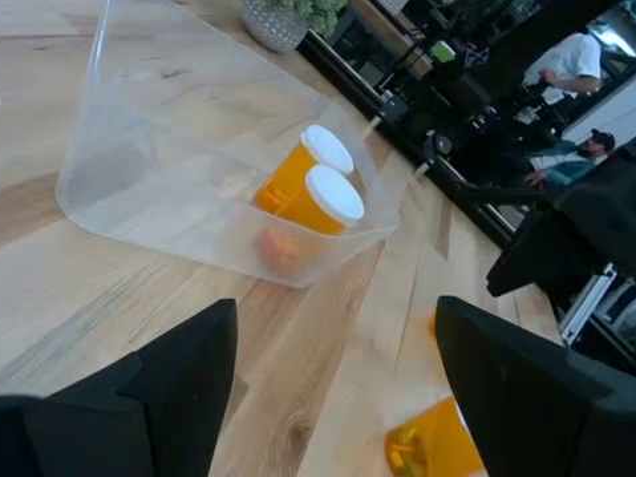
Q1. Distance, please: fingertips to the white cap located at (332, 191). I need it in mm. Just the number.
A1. 171

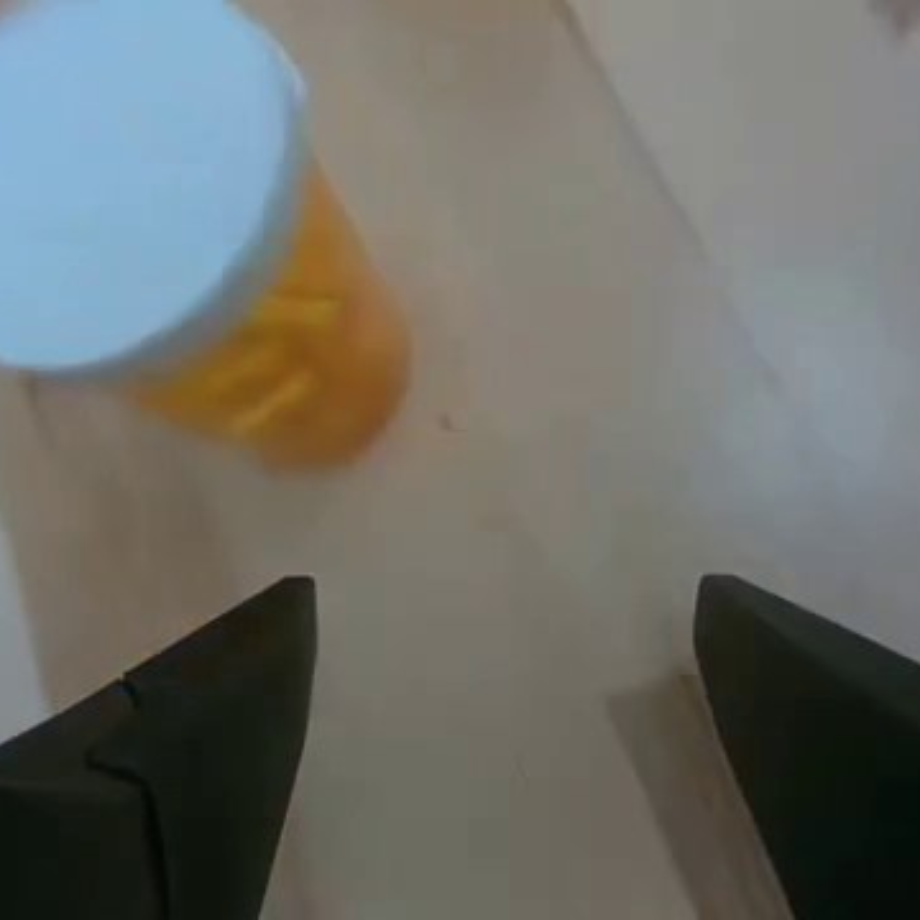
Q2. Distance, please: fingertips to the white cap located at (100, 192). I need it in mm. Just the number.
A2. 68

